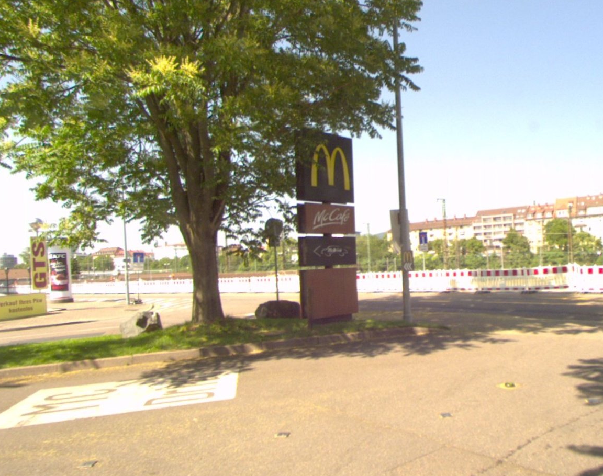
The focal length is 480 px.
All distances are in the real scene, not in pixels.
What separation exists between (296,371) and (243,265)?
4.60 m

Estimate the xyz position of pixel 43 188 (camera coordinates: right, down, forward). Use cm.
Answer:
(-623, -120, 1403)

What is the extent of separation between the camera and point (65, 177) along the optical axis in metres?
11.5

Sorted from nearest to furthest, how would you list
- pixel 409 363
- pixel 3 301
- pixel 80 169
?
pixel 409 363 < pixel 80 169 < pixel 3 301

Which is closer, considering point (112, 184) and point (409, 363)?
point (409, 363)

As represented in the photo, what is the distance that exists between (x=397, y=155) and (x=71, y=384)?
739 centimetres

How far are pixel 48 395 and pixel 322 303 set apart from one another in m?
5.10

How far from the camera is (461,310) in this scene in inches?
596

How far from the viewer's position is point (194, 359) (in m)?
8.46

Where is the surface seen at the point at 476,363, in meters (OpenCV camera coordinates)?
(2.68, 1.92, 6.78)

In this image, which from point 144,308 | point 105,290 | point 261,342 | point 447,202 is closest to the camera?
point 261,342

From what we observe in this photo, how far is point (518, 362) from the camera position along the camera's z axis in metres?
6.51

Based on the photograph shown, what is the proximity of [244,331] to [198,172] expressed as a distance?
338 centimetres

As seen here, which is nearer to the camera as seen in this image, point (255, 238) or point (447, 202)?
point (255, 238)

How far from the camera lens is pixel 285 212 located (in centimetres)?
1093

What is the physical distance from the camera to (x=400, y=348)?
8.62 metres

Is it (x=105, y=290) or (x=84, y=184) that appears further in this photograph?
(x=105, y=290)

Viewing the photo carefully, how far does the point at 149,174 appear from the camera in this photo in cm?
1174

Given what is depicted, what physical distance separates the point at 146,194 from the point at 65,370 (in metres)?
6.34

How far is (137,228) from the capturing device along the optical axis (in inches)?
533

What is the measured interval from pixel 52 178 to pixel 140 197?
3165 millimetres

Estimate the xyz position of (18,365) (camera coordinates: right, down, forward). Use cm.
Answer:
(-448, 215, 903)

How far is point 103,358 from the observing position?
8.96 meters
